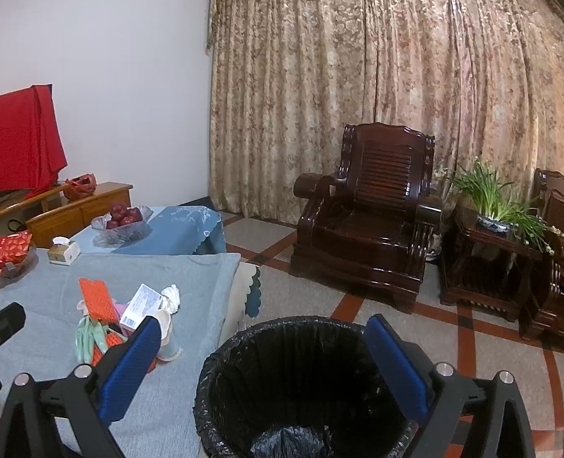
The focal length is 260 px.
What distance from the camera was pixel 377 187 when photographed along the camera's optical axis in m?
1.759

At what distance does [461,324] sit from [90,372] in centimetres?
158.9

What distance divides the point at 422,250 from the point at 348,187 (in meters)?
0.820

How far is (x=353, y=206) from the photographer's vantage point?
1842mm

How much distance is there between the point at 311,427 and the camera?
453mm

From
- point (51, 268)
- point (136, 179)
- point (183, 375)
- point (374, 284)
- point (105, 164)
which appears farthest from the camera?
point (136, 179)

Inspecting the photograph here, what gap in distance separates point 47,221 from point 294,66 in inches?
90.60

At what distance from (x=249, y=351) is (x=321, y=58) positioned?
226.8 cm

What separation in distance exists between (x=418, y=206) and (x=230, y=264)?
938 millimetres

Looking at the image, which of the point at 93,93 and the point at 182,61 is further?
the point at 182,61

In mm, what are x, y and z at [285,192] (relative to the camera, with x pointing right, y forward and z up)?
(40, 2446, 351)

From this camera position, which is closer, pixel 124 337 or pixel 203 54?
pixel 124 337

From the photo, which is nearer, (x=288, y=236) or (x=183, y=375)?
(x=183, y=375)

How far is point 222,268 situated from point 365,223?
1145 millimetres

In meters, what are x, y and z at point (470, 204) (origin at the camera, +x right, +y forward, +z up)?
(1.390, 1.491, 0.204)

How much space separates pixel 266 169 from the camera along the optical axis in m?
2.465

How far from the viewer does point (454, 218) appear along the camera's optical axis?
57.57 inches

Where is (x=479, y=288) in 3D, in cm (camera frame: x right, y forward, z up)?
(126.0, 121.6, -34.8)

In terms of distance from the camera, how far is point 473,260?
153.3cm

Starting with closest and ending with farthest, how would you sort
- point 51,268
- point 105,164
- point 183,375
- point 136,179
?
point 183,375
point 51,268
point 105,164
point 136,179

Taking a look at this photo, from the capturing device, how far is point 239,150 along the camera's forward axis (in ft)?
8.315

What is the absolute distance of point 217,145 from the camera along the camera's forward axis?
2.662 metres

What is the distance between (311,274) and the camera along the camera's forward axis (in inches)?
64.02
